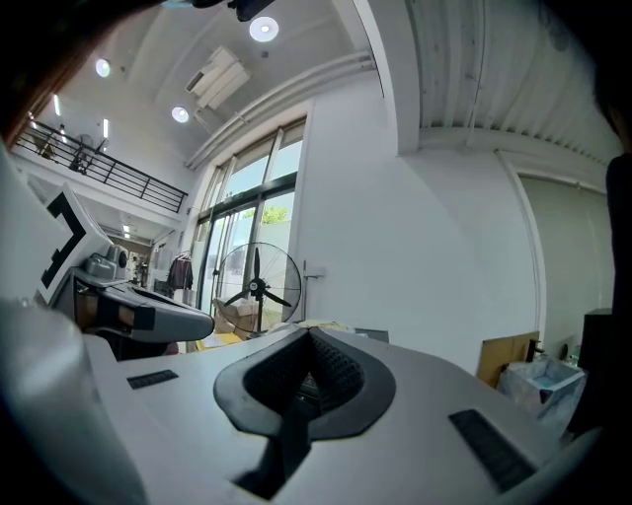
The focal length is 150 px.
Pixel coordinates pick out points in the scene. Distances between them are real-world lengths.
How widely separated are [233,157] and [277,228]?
10.259ft

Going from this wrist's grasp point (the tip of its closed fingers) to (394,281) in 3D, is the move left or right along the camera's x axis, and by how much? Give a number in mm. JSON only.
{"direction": "right", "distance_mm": 599}

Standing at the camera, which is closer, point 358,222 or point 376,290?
point 376,290

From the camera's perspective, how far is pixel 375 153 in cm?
129.1

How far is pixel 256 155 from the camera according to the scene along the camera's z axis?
9.401ft

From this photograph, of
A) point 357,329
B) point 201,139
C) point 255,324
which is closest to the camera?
point 357,329

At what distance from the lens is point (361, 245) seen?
1183 mm

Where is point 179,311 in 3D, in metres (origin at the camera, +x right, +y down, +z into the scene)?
(-0.116, 0.050, 0.098)

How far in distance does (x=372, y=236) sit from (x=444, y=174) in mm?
894

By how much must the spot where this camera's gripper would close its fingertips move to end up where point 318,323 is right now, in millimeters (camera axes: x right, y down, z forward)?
(30, 340, 686)

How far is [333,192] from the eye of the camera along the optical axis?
1.403m

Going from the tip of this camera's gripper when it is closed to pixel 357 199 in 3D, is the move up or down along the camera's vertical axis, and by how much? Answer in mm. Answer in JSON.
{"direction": "up", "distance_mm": 533}

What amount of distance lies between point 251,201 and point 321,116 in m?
1.781

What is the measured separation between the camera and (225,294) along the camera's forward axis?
224.3 cm

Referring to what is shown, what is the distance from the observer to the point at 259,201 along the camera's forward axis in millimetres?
2242

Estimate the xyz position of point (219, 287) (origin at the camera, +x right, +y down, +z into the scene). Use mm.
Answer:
(-1597, 585, 2254)

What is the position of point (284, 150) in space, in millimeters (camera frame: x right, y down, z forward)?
(-541, -1892, 2414)

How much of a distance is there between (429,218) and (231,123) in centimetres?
430.4

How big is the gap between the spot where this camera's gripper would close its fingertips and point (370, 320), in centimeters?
111.6

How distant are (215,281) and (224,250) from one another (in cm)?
59.3

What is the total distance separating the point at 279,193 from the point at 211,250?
73.37 inches

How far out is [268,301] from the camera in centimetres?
151.0

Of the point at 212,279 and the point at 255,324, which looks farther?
the point at 212,279

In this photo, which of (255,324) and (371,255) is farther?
(255,324)

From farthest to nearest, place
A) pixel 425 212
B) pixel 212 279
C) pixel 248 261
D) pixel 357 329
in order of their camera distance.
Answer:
pixel 212 279, pixel 248 261, pixel 425 212, pixel 357 329

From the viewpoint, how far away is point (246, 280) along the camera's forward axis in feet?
6.599

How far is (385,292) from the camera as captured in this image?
103.0cm
